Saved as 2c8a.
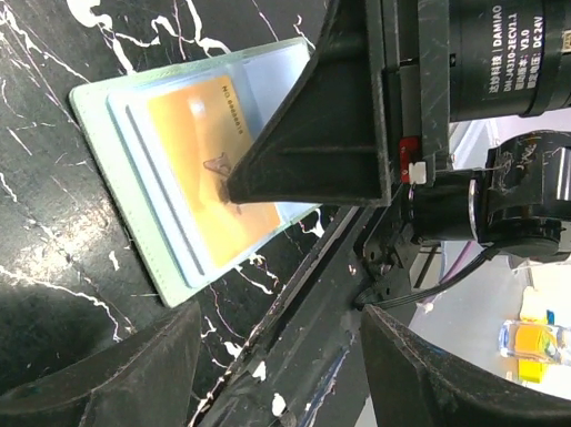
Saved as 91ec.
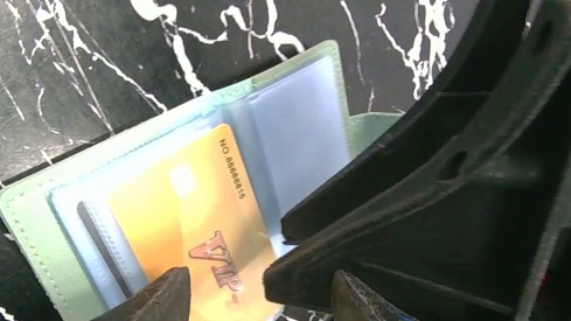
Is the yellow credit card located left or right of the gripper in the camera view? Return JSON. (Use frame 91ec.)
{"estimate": "left"}

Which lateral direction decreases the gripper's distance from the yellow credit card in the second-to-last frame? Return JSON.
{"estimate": "left"}

